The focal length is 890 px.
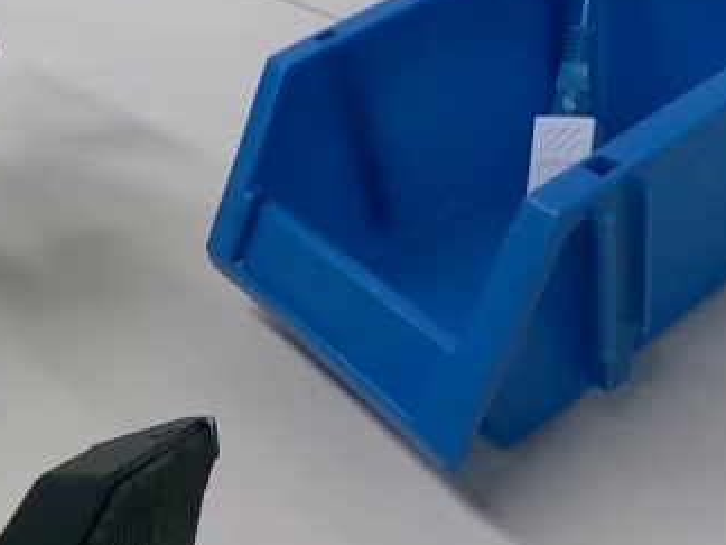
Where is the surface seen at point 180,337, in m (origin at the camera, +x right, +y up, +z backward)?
(-0.063, -0.023, -0.310)

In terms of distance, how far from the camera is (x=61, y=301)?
1.120 ft

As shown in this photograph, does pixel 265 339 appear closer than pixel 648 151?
No

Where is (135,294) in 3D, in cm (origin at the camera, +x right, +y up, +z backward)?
(-8.4, -0.9, -33.4)

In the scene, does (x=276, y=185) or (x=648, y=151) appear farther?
(x=276, y=185)

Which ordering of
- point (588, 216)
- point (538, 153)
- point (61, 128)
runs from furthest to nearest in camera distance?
point (61, 128), point (538, 153), point (588, 216)

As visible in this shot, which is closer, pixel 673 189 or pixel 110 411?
pixel 673 189

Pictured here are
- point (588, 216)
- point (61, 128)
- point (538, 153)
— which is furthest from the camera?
point (61, 128)

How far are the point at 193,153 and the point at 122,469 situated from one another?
1.107 feet

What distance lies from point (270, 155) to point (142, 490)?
19.7 cm

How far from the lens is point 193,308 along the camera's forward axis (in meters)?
0.321

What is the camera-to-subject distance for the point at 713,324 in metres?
0.254

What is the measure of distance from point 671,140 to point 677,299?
64 millimetres

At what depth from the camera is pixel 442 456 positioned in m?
0.206

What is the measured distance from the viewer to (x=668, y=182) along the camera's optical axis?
217mm

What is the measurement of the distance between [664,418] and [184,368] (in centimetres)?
15.5

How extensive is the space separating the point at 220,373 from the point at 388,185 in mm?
83

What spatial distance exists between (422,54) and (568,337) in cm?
11.1

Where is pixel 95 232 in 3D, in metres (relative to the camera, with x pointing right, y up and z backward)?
(-0.109, 0.016, -0.373)

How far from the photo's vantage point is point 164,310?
1.061 feet

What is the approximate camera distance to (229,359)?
29.7 cm

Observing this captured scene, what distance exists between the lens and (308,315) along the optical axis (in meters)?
0.249

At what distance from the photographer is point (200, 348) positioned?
30.4cm
